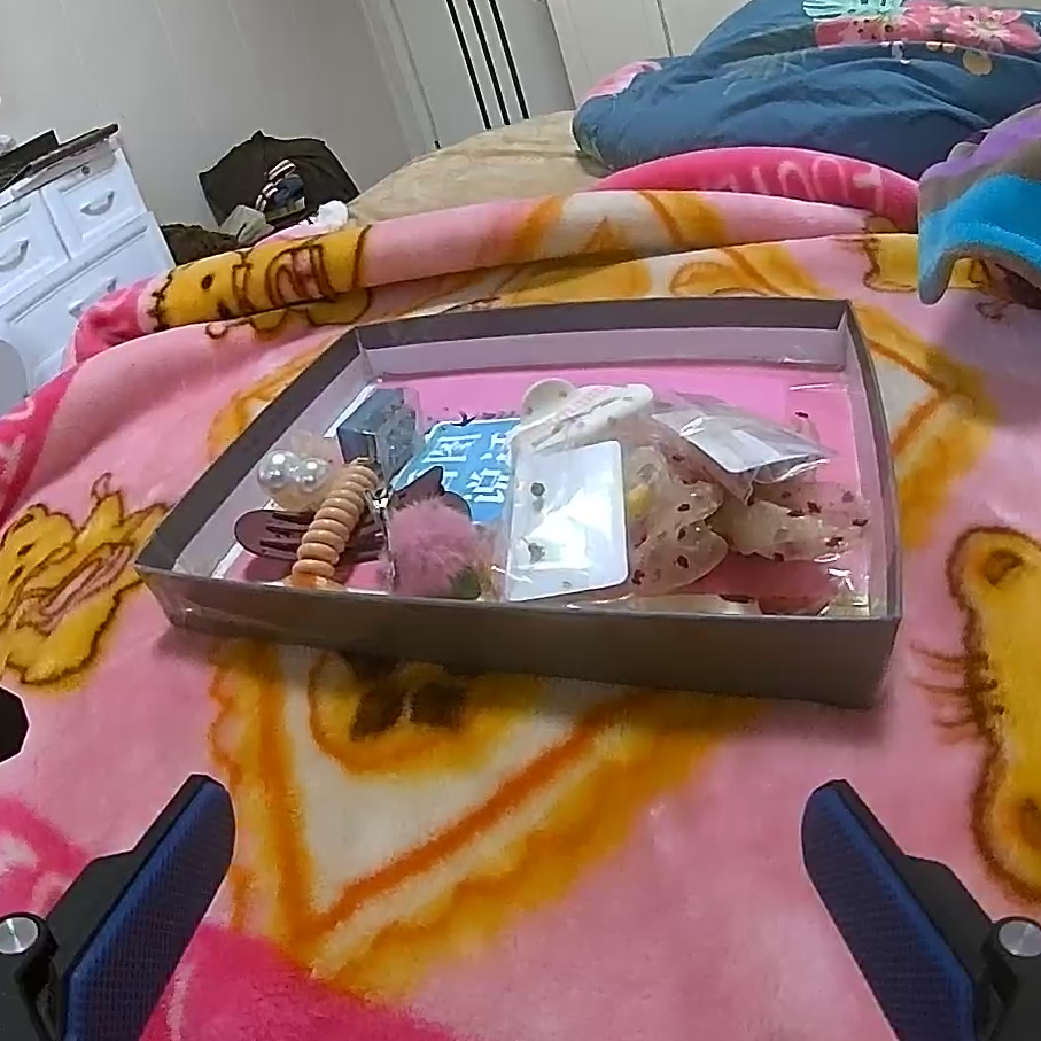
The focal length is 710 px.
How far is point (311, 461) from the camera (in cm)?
31.7
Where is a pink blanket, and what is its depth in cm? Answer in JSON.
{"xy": [513, 1030], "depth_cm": 15.7}
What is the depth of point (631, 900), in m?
0.176
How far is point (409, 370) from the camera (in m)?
0.433
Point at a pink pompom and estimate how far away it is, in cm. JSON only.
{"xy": [437, 548], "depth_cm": 25.8}
